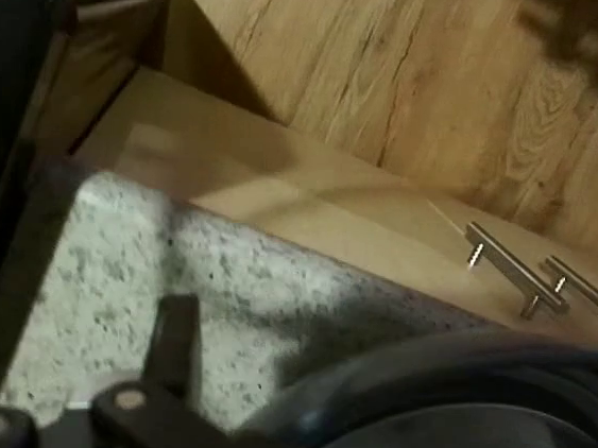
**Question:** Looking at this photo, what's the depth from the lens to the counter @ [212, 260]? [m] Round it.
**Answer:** 0.36 metres

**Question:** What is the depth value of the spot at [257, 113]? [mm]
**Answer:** 1196 millimetres

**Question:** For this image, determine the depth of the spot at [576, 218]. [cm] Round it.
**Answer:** 131 centimetres

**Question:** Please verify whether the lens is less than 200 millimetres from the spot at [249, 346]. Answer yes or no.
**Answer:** no

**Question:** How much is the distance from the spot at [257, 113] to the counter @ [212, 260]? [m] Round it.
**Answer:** 0.86 metres

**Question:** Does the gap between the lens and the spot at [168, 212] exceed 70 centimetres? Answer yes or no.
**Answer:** no

